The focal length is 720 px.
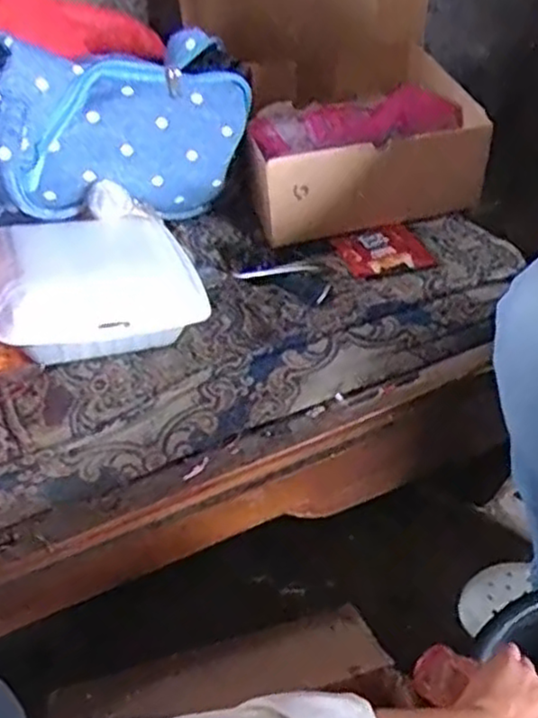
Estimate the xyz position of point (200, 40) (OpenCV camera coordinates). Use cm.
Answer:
(-7.2, -33.9, 81.4)

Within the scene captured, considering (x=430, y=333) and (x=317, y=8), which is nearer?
(x=430, y=333)

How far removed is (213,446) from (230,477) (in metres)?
0.034

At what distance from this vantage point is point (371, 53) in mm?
1037

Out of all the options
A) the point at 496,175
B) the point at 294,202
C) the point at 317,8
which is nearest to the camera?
the point at 294,202

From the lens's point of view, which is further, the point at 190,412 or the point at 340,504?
the point at 340,504

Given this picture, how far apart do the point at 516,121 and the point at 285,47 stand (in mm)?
601

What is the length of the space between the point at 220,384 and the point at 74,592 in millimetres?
229

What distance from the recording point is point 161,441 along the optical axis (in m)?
0.643

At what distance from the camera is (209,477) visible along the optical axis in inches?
25.28

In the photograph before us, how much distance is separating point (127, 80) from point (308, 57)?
0.354 metres

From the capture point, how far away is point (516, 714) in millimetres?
427

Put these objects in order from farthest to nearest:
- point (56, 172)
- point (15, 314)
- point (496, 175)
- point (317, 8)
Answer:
point (496, 175) → point (317, 8) → point (56, 172) → point (15, 314)

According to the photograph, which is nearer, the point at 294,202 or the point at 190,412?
the point at 190,412

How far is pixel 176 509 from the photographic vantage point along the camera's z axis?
64.1 centimetres

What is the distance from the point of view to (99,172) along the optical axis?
0.751 meters

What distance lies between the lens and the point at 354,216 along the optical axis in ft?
2.725

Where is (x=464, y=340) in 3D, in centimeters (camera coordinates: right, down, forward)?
(20.3, -1.9, 74.0)

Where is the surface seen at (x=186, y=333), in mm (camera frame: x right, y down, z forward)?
(-78, -23, 702)

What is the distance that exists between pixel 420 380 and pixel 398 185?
23.6cm

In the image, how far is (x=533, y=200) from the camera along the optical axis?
155.5 centimetres

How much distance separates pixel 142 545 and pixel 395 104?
0.582 meters

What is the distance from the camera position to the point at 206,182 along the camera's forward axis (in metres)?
0.826
